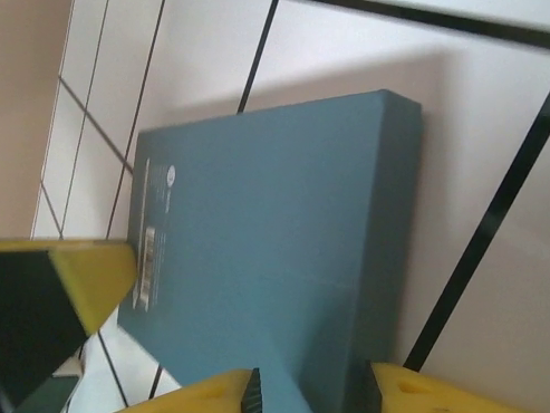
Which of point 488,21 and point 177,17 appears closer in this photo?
point 488,21

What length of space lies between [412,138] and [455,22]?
0.026 metres

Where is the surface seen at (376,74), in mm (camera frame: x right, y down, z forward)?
(25, -33, 110)

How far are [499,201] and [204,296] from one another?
0.296 ft

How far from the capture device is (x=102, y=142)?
28.8 cm

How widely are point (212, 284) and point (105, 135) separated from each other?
18.4 centimetres

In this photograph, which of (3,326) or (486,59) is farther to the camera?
(3,326)

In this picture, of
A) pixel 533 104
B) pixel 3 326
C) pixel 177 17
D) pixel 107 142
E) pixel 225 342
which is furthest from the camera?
pixel 107 142

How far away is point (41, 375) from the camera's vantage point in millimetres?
154

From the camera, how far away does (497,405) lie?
68 millimetres

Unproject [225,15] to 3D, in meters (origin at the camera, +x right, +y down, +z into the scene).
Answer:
(-0.019, -0.073, 0.173)

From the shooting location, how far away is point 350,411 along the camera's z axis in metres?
0.088

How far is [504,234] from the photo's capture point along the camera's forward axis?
0.081 meters

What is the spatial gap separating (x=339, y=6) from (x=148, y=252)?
0.381ft

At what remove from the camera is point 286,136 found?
110 millimetres

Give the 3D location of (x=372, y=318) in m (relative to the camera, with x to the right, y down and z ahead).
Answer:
(0.020, 0.024, 0.091)

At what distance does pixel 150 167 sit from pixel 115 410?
5.38 inches

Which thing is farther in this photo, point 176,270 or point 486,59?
point 176,270

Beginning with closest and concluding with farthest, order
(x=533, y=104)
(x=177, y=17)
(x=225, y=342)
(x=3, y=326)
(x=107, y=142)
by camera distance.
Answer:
(x=533, y=104), (x=225, y=342), (x=3, y=326), (x=177, y=17), (x=107, y=142)

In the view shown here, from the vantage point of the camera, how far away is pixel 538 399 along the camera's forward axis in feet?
0.239

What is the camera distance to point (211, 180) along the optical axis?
0.141m

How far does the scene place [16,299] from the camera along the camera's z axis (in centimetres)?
15.2

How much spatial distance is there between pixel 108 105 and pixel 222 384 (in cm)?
24.3
